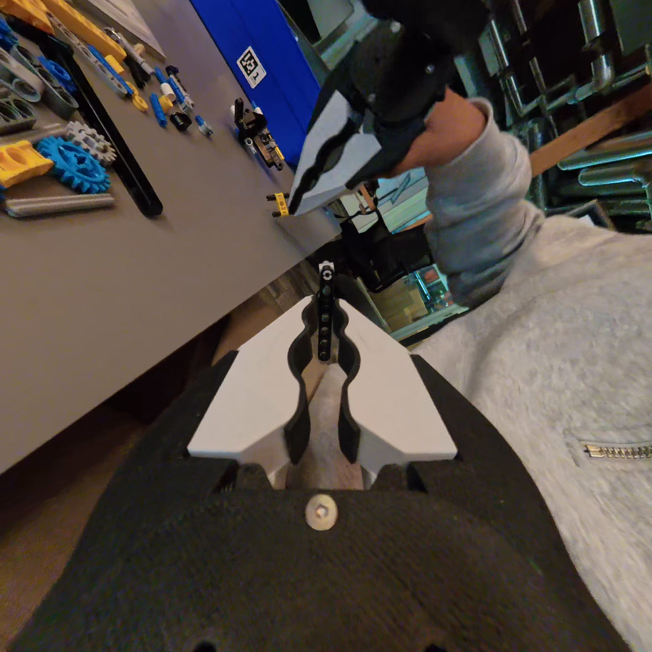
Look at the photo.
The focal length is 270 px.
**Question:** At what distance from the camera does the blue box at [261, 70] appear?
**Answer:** Roughly 41.1 cm.

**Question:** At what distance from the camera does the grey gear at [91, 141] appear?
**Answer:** Roughly 11.7 cm.

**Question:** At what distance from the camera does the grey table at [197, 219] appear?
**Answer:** Roughly 17.0 cm.

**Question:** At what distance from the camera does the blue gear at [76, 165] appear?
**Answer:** Roughly 10.5 cm.

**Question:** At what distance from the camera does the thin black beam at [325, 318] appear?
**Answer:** Roughly 14.6 cm.

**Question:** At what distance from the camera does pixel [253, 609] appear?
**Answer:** Roughly 4.0 cm.

